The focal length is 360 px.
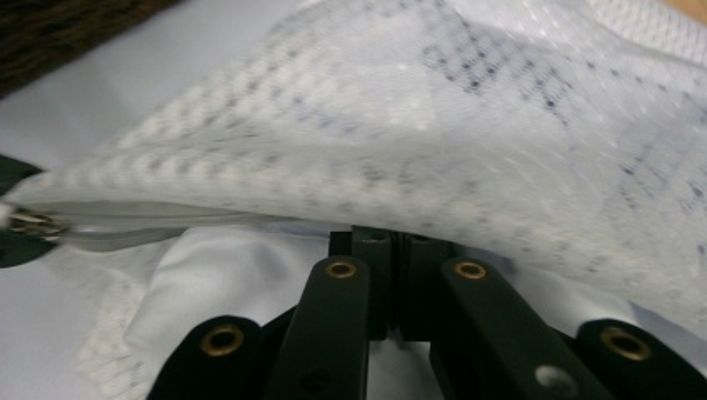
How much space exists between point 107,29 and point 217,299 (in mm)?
152

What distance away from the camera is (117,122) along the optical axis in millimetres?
164

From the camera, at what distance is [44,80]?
0.164 meters

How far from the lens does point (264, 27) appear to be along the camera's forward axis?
0.615ft

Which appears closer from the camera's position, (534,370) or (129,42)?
(534,370)

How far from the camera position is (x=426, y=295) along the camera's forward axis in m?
0.082

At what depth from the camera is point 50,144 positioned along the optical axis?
0.515 feet

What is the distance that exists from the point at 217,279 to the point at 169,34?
0.140 metres

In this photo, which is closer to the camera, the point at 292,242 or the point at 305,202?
the point at 305,202

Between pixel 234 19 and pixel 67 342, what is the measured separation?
0.535 feet

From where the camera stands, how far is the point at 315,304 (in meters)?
0.063

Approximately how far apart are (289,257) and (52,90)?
0.477 ft

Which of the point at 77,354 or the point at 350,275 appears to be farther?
the point at 77,354

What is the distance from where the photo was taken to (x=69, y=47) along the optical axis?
0.164 m

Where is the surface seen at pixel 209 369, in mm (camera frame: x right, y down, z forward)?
(-21, 25, 53)

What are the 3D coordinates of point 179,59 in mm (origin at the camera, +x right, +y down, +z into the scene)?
(-85, -69, 176)

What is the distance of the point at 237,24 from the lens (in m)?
0.186
